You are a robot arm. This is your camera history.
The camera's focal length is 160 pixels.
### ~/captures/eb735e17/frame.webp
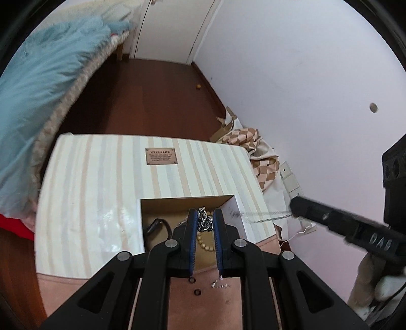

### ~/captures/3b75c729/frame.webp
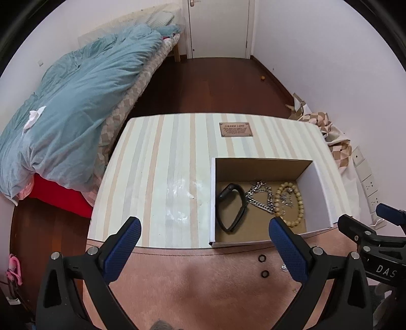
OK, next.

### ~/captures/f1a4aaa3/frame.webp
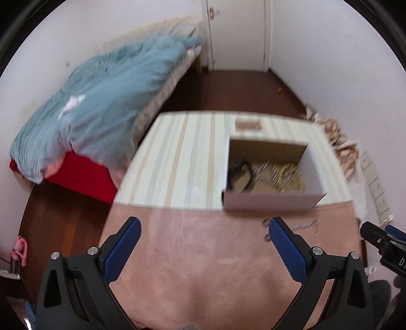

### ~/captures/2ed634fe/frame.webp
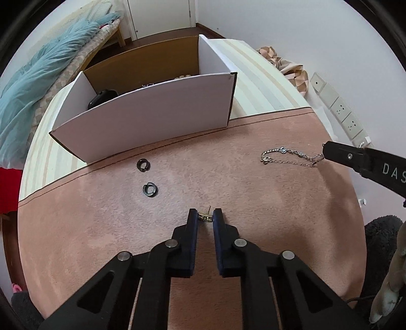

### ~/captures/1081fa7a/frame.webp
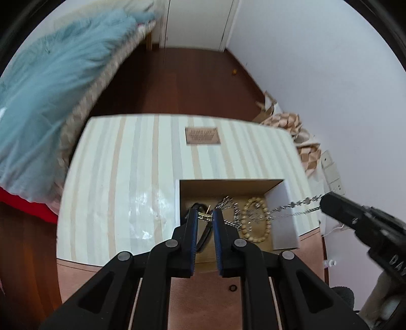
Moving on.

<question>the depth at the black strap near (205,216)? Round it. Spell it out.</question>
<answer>Twenty-five centimetres</answer>
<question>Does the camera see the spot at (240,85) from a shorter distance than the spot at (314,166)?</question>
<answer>No</answer>
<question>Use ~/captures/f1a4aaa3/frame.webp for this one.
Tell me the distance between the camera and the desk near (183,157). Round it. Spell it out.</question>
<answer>Thirty-seven centimetres</answer>
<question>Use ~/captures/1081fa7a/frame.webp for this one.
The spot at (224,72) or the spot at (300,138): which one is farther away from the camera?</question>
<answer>The spot at (224,72)</answer>
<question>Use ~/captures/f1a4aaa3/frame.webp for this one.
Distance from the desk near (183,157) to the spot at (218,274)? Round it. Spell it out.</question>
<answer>Twenty-six centimetres</answer>
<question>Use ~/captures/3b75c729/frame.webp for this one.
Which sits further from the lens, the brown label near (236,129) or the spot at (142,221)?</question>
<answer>The brown label near (236,129)</answer>
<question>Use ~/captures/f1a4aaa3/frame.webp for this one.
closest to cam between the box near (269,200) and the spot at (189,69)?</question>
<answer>The box near (269,200)</answer>
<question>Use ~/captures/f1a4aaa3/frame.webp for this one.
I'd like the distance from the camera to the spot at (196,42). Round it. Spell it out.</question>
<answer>One hundred thirty-eight centimetres</answer>
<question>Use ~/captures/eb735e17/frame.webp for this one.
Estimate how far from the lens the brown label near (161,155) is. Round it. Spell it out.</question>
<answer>Thirty-seven centimetres</answer>
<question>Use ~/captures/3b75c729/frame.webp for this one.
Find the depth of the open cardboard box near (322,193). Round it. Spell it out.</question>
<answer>Nineteen centimetres</answer>
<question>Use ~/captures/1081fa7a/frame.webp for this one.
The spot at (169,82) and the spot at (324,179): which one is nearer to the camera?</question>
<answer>The spot at (324,179)</answer>
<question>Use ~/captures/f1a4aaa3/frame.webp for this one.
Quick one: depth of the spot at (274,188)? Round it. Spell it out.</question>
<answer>Thirty centimetres</answer>
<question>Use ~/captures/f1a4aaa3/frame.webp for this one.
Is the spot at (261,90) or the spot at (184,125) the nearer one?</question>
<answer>The spot at (184,125)</answer>
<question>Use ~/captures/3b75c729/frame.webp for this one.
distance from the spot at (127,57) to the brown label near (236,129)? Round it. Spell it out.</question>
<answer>Fifty-eight centimetres</answer>
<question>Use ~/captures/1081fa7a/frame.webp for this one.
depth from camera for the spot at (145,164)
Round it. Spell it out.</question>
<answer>Twenty-eight centimetres</answer>
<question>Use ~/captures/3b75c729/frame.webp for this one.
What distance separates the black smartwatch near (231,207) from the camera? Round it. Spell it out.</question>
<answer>Twenty-six centimetres</answer>
